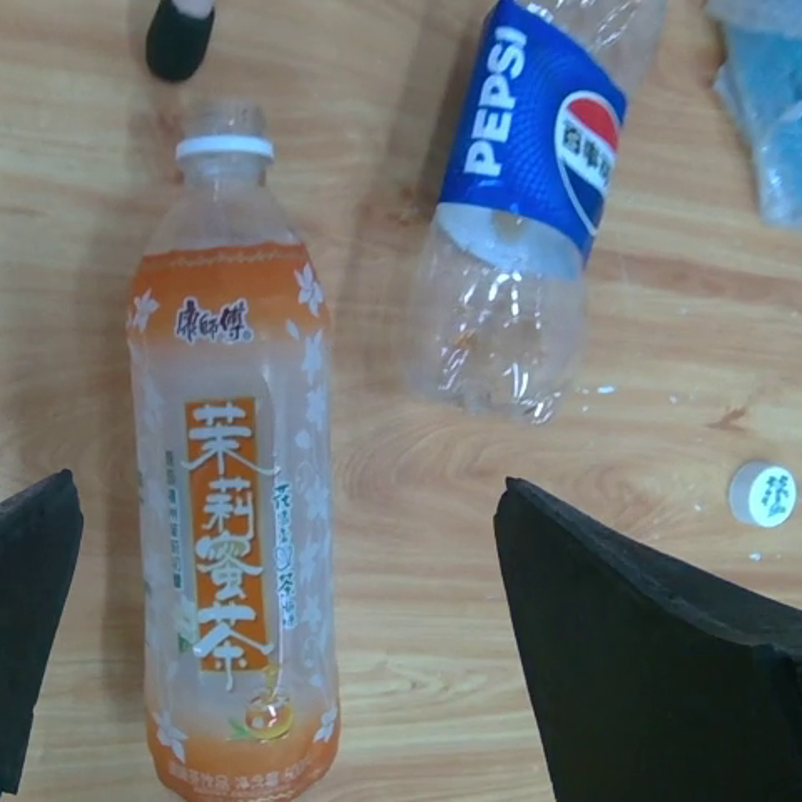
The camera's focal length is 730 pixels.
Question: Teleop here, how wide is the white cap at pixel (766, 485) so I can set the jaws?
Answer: 3.3 centimeters

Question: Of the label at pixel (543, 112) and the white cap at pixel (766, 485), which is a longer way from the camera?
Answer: the white cap

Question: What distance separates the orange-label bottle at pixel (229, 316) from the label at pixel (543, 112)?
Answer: 13.8 centimeters

